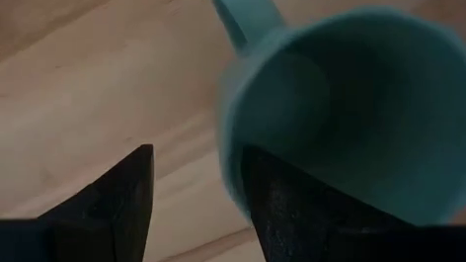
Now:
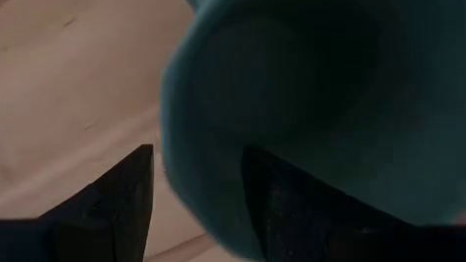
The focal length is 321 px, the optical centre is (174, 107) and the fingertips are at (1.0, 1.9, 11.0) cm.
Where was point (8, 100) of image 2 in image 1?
[57, 112]
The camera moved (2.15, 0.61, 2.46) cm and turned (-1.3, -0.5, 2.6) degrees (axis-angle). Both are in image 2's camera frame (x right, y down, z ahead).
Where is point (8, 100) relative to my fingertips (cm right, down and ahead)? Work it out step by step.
Same point in image 1: (57, 112)
Lens distortion: small
With the camera's turn undone = (57, 112) rotated by (1.3, 0.5, -2.6) degrees = (60, 110)
Parallax in x = 60 - 8 = 52 px
Pixels from centre = 60 - 174 = -114 px
Depth = (focal length × move right - pixels from centre × move ahead) / parallax = (321 × 2.15 - (-114) × 2.46) / 52 = (690.15 - (-280.44)) / 52 = 970.59 / 52 = 18.7 cm
Right of the camera = (x - centre x) × depth / focal length = (8 - 174) × 18.7 / 321 = -9.7 cm
Down from the camera = (y - centre y) × depth / focal length = (100 - 107) × 18.7 / 321 = -0.4 cm
From the fingertips = (right, down, depth) - fingertips = (-9.7, -0.4, 18.7) - (1.0, 1.9, 11.0) = (-10.7, -2.3, 7.7) cm
Between the fingers? no
